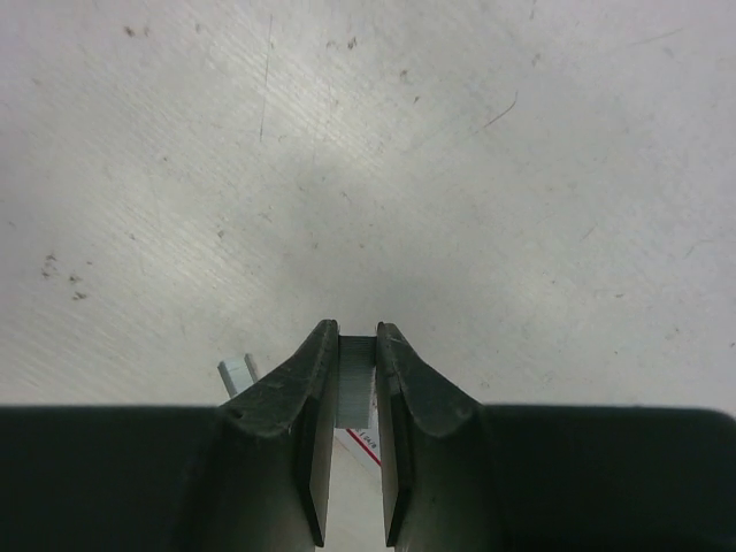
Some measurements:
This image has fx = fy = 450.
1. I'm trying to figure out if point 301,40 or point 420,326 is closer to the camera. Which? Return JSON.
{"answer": "point 301,40"}
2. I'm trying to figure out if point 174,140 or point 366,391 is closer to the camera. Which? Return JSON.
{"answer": "point 366,391"}
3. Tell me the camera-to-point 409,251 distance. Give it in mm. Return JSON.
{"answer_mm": 200}
